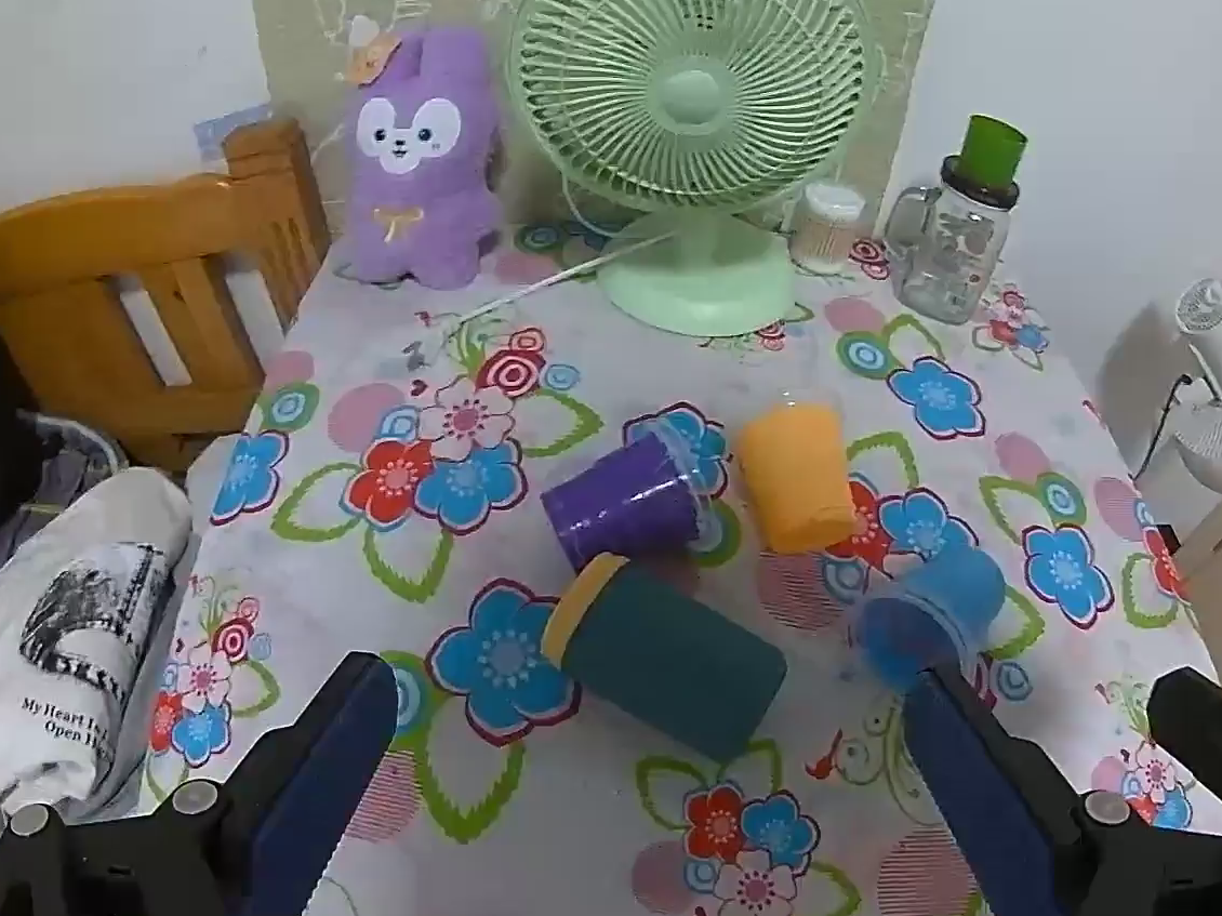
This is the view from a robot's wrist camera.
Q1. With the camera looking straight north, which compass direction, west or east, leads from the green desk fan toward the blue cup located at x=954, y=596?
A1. East

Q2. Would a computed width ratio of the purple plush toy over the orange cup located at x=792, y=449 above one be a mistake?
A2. No

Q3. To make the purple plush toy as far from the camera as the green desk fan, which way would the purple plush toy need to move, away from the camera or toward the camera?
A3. Toward the camera

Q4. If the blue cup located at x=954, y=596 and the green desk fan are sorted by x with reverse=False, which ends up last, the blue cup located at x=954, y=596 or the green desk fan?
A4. The blue cup

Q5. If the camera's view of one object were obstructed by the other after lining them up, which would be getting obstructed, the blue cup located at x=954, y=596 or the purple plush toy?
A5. The purple plush toy

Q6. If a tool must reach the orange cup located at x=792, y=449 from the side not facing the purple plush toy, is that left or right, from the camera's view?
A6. Right

